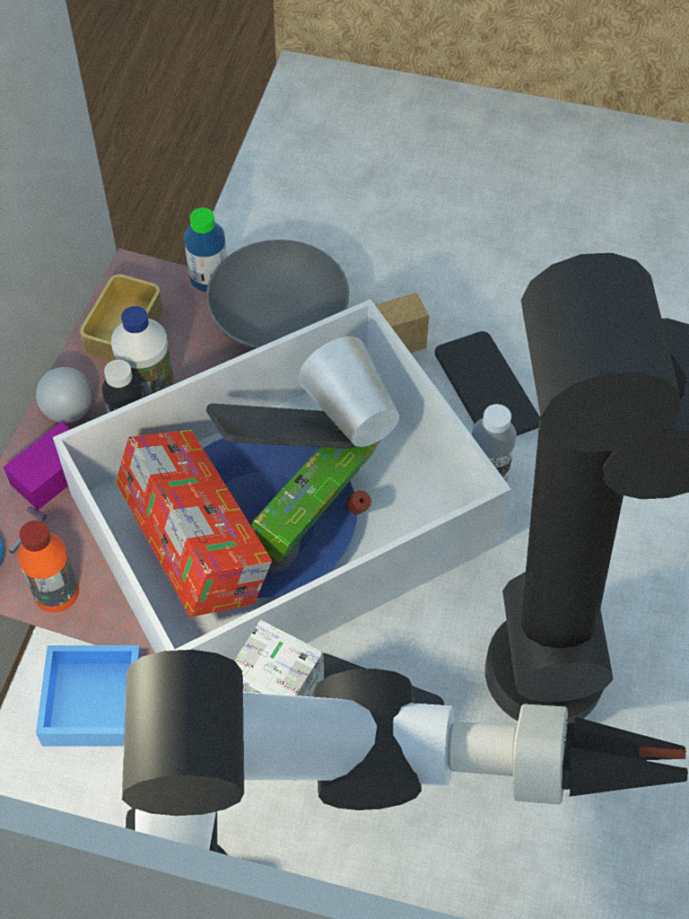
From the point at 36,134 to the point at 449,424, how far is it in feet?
3.049

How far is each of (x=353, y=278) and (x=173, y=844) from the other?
1.028 metres

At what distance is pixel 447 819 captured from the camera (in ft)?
4.406

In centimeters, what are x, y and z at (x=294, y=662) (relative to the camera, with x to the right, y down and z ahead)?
(-4.6, 18.7, 122.2)

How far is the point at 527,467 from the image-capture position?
5.165ft

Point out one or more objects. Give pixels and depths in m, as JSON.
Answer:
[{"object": "bowl", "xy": [274, 291], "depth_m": 1.711}, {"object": "bottle", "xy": [47, 567], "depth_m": 1.386}]

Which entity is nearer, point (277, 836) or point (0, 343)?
point (277, 836)

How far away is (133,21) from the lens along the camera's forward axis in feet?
11.221

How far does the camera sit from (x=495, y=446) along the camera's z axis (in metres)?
1.480

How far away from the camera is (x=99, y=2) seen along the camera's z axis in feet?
11.351

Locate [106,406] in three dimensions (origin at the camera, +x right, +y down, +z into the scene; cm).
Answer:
(-27.8, -6.1, 155.1)

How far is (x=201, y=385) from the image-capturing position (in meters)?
1.502

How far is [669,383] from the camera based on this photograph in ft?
2.941

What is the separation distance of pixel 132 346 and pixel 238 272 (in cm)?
23.2

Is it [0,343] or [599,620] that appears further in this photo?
[0,343]

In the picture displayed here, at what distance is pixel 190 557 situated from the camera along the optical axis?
4.472ft

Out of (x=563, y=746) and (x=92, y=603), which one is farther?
(x=92, y=603)

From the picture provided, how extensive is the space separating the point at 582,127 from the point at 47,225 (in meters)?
0.867
